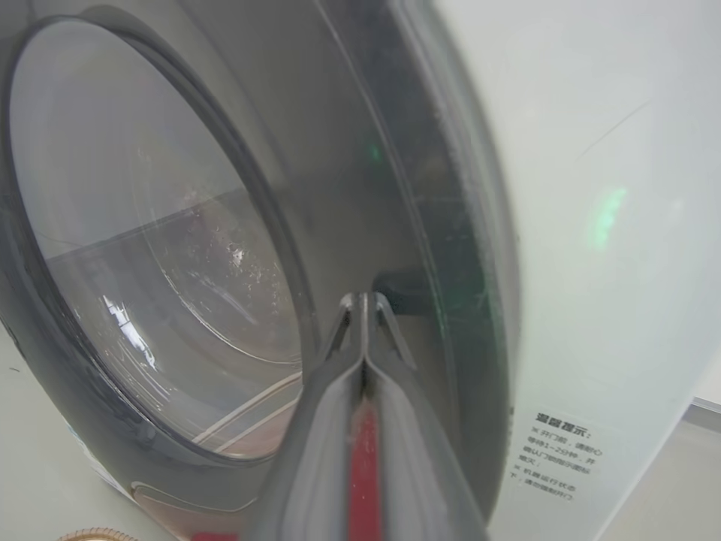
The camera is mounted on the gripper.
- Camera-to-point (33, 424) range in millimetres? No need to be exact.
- Approx. 584 millimeters.
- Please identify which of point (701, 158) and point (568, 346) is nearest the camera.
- Point (701, 158).
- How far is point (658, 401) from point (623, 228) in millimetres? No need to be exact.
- Approx. 49 millimeters.
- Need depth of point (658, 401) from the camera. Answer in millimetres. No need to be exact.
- Approx. 99 millimeters.
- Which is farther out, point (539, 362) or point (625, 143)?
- Point (539, 362).
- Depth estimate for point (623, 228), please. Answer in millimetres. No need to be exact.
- Approx. 91 millimeters.
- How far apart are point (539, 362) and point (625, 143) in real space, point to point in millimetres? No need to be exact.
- Approx. 64 millimeters.
